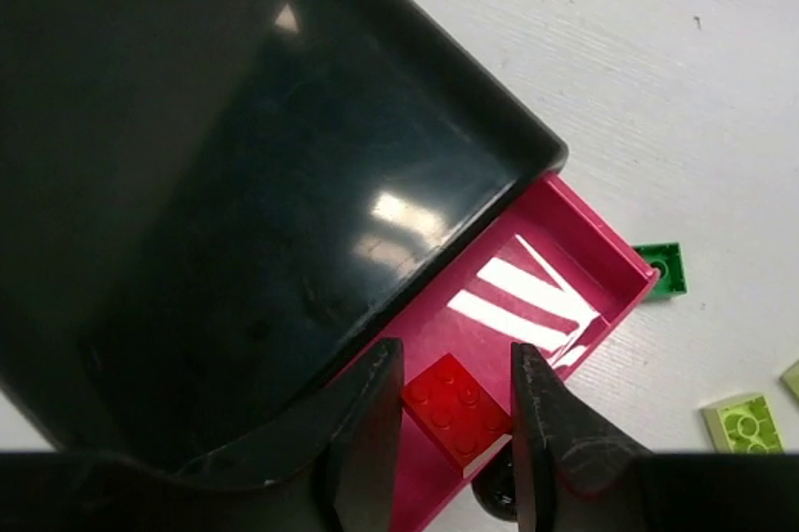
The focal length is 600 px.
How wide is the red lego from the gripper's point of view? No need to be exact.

The red lego has a width of 2 cm.

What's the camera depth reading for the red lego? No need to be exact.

The red lego is at a depth of 14 cm.

